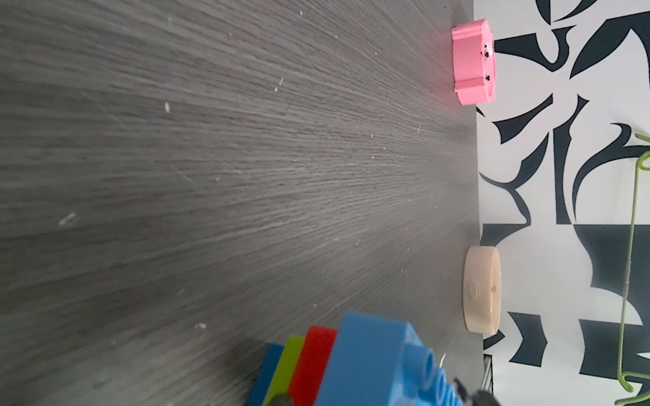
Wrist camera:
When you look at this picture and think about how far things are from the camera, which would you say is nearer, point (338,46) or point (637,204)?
point (338,46)
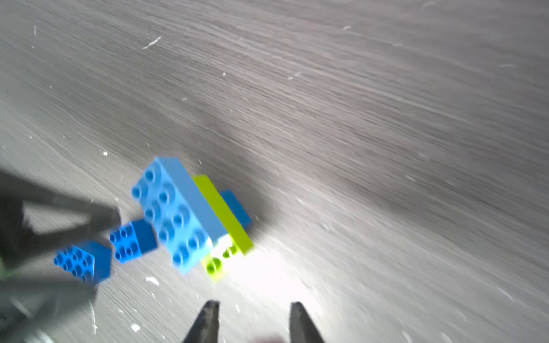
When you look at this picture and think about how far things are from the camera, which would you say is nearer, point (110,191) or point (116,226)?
point (116,226)
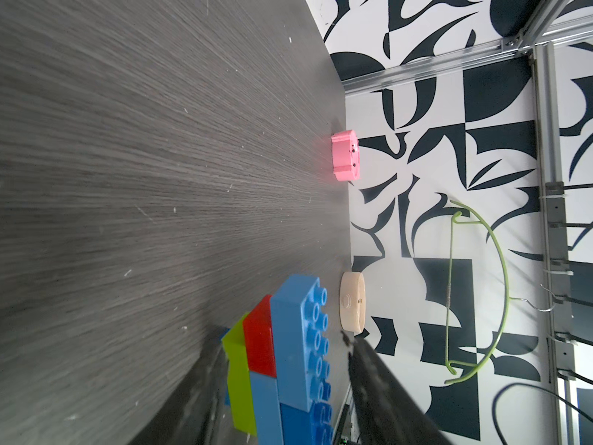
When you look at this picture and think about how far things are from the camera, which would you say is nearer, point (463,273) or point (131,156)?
point (131,156)
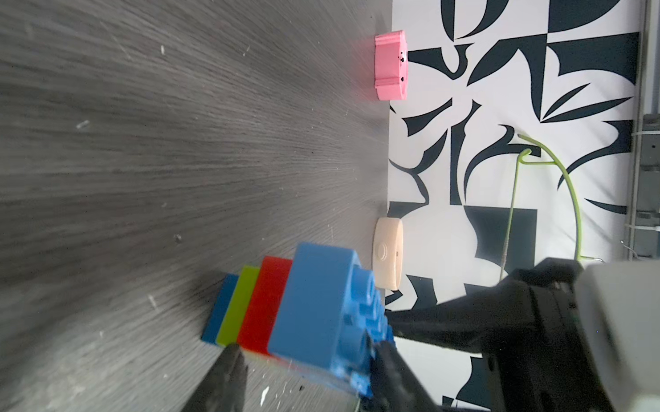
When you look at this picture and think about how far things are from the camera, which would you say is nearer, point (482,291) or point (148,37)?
point (148,37)
